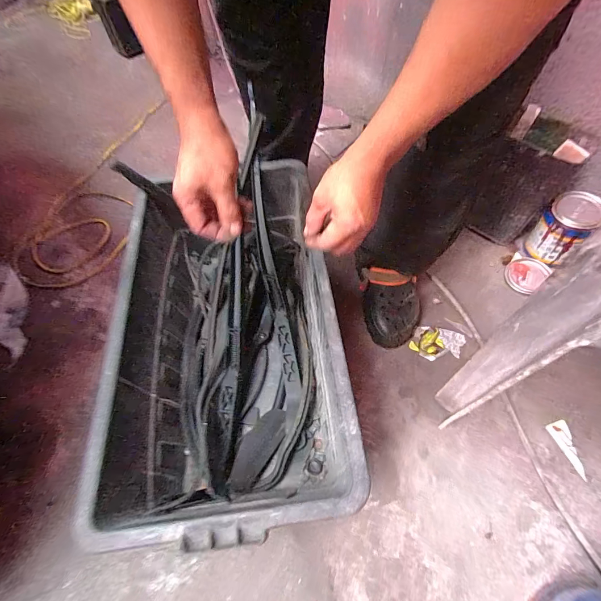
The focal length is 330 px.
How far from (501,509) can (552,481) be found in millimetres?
106

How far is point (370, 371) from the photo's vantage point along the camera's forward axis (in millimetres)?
665

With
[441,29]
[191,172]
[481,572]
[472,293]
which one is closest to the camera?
[441,29]

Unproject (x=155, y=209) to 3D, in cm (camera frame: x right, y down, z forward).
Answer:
(-28.3, -17.8, 64.1)

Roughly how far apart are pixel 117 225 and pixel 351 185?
2.675 ft

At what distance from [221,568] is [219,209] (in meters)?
0.542

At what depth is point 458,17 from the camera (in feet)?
0.868

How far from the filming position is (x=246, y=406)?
61.8 centimetres

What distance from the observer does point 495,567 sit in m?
0.516

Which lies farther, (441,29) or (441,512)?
(441,512)

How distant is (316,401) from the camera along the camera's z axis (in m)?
0.608

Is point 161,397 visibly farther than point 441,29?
Yes

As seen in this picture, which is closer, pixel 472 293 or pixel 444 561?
pixel 444 561

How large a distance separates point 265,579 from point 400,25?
118.4 cm

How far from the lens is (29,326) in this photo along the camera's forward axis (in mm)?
741

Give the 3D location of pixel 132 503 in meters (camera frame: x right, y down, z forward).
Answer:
(-0.217, 0.263, 0.423)

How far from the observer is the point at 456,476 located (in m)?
0.585

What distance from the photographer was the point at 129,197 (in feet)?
3.262

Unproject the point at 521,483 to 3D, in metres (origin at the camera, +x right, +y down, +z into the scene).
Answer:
(0.386, 0.319, 0.572)

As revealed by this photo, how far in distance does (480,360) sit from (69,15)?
2.563 m

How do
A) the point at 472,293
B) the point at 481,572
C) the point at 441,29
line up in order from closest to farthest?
the point at 441,29 < the point at 481,572 < the point at 472,293

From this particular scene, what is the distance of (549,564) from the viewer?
1.688 ft

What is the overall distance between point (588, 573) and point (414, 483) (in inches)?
10.66
